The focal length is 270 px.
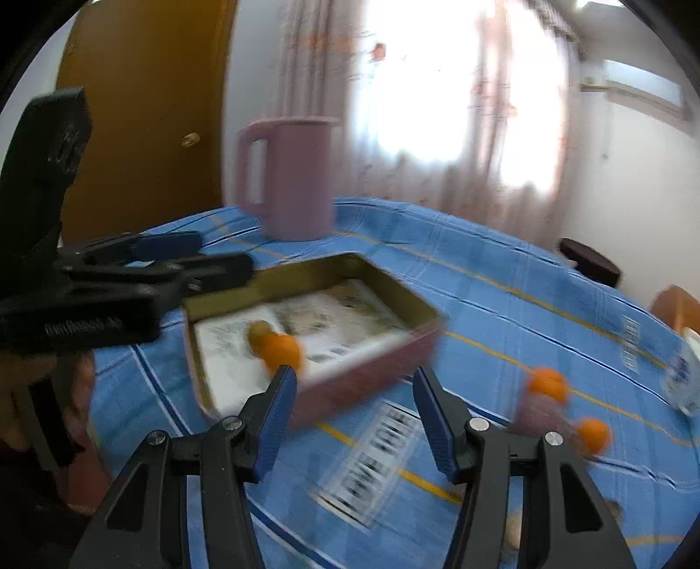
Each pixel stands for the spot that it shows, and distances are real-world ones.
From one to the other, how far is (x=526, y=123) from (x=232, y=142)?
5.736 feet

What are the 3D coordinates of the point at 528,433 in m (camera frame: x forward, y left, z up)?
(0.134, -0.116, -0.088)

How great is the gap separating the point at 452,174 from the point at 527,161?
0.769 meters

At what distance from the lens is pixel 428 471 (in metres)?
0.146

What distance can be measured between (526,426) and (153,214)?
3.982 feet

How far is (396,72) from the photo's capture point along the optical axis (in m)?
0.830

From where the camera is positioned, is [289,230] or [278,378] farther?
[289,230]

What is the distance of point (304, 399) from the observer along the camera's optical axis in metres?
0.157

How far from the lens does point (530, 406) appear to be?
14.4 centimetres

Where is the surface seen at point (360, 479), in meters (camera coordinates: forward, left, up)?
(0.141, -0.005, -0.111)

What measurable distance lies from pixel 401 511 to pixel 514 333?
0.786 feet

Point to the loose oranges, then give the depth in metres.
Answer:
(549, 384), 0.172 metres

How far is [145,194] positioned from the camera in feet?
2.460

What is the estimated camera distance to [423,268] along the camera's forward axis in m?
0.391

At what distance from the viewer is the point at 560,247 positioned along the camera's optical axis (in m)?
1.520

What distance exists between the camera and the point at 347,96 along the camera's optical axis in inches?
32.48

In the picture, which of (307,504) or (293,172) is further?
(293,172)

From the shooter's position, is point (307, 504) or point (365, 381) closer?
point (307, 504)
